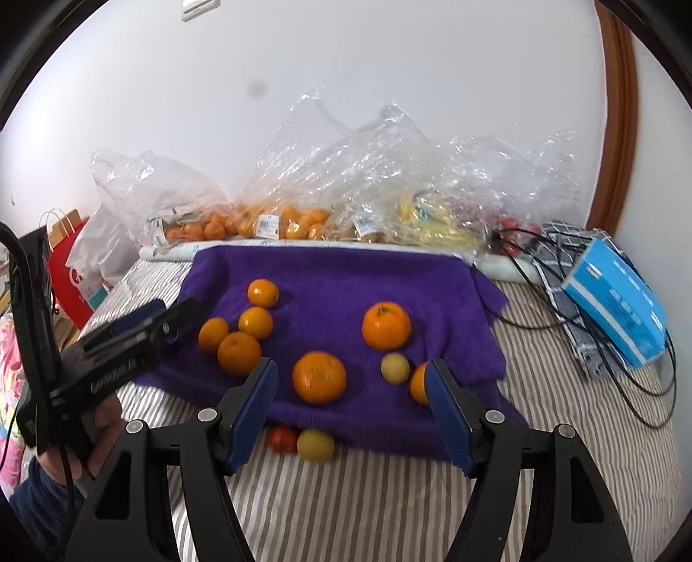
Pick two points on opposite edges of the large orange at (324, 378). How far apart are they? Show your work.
Physical size ~ 4.3 cm
Edge pixels: (292, 378), (347, 378)
Apparent size = 347 - 292 = 55 px
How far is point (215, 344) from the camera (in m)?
0.232
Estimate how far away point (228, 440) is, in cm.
6.5
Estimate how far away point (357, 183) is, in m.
0.369
